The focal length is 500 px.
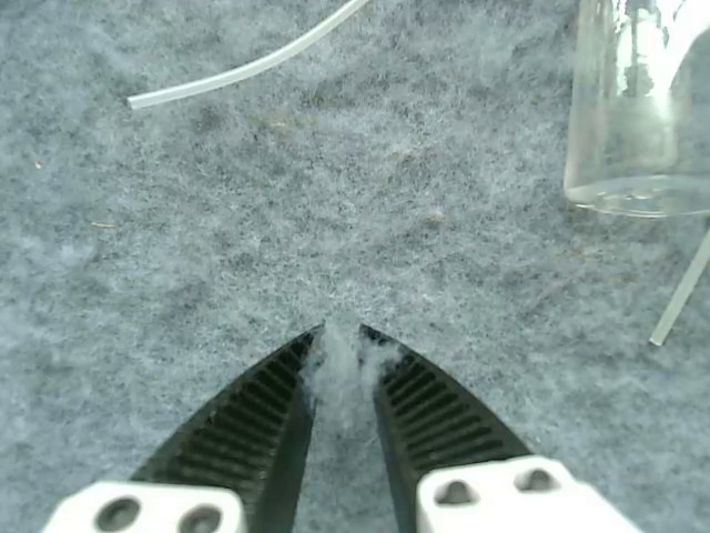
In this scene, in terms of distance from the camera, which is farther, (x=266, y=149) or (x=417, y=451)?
(x=266, y=149)

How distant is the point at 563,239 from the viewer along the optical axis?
0.14m

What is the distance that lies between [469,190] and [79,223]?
0.11 m

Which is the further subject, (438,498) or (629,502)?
(629,502)

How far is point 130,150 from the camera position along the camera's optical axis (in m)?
0.14

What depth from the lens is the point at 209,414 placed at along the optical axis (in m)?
0.10

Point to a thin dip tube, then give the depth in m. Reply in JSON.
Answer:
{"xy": [244, 69], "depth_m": 0.145}

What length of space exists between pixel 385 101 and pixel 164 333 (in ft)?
0.29

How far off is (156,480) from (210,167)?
0.09 m

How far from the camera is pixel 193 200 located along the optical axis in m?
0.14

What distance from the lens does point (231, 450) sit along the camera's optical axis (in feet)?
0.30

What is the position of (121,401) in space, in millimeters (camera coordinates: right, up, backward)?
(-64, -37, -138)

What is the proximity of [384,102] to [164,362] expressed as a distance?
0.10 metres

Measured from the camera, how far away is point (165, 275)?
141 millimetres

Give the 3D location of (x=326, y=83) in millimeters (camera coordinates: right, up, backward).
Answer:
(-8, 52, -144)

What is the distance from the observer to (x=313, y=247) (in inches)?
5.51

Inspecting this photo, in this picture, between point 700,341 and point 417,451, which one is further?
point 700,341

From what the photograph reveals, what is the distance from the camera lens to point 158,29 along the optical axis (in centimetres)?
14.7
